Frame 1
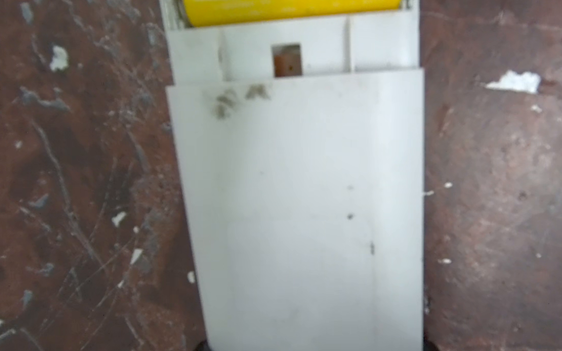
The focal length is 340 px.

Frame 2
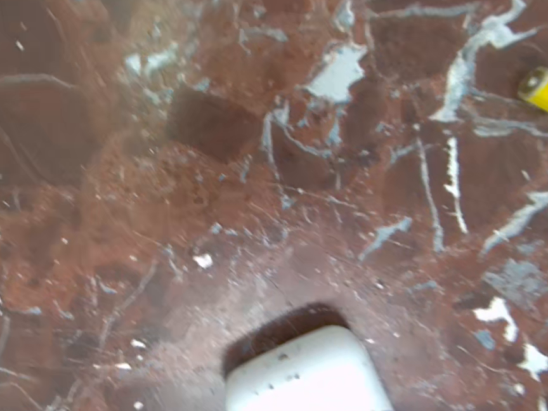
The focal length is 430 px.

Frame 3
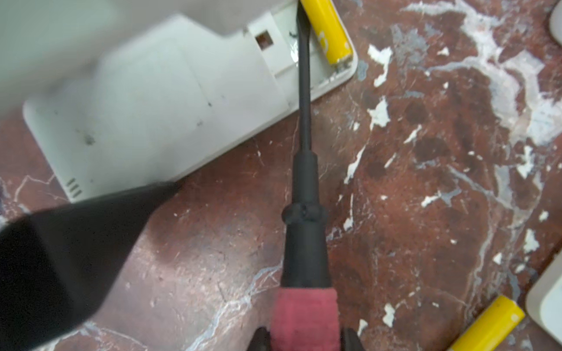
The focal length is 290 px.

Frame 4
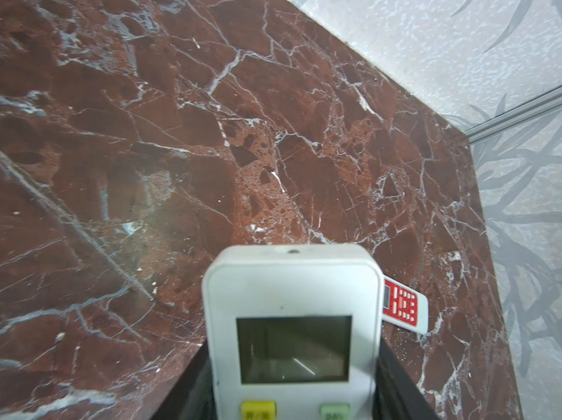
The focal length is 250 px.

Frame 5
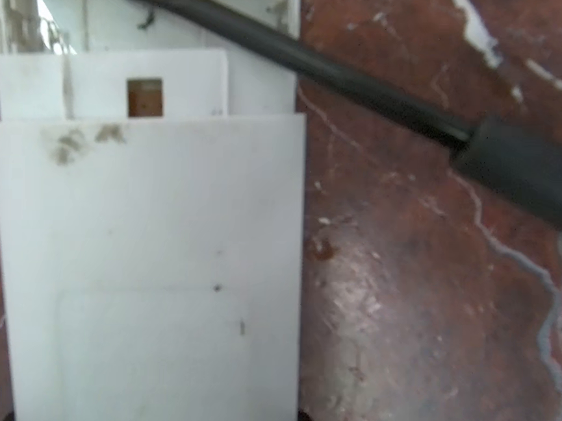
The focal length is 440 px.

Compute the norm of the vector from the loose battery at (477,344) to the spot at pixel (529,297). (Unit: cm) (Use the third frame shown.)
Approximately 2.8cm.

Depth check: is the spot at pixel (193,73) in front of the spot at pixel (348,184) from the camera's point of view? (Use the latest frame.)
yes

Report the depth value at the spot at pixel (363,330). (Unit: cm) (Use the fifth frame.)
I'd say 10.0cm.

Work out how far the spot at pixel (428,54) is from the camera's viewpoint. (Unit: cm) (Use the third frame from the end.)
Close to 12.5cm.

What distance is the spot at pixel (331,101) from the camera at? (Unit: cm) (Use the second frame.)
The depth is 16.0cm.

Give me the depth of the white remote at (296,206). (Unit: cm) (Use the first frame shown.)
About 7.2cm.

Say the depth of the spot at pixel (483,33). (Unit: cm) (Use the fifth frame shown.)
Estimated at 9.0cm.

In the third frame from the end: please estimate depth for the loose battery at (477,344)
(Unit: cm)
11.2cm from the camera.

